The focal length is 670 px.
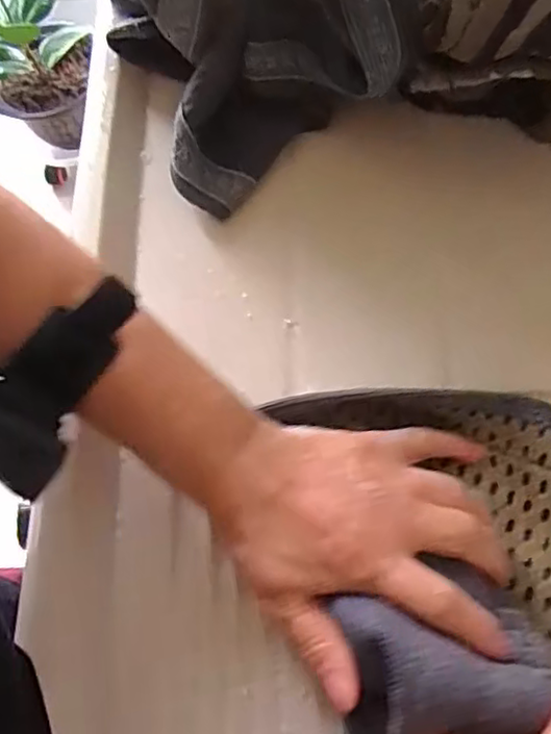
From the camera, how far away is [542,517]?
0.37 metres

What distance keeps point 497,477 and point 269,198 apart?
0.792 feet

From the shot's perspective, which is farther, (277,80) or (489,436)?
(277,80)

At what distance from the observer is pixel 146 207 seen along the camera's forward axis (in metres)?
0.48

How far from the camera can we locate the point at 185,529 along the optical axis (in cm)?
38.6

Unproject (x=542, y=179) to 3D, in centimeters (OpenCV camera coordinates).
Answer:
(19.2, -13.6, 45.8)

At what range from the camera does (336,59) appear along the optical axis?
0.43 meters

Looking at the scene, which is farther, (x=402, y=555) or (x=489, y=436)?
(x=489, y=436)

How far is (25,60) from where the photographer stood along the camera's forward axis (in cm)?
137.0

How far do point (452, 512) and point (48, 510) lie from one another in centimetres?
21.6

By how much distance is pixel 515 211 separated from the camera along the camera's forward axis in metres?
0.46

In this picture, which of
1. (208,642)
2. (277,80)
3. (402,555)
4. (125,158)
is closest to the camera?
(402,555)

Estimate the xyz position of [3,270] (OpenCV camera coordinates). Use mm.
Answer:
(-122, -46, 309)

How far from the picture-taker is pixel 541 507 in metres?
0.37

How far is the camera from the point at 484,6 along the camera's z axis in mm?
340

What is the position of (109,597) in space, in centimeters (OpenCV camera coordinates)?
(-8.8, 12.2, 38.2)

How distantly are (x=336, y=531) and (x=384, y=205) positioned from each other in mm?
250

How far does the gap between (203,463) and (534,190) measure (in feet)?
1.00

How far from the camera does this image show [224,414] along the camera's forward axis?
0.35 m

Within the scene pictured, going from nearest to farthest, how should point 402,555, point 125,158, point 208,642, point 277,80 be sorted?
point 402,555
point 208,642
point 277,80
point 125,158

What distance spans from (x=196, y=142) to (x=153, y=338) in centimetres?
17.7

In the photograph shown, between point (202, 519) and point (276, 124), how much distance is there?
10.66 inches

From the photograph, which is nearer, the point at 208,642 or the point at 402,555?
the point at 402,555
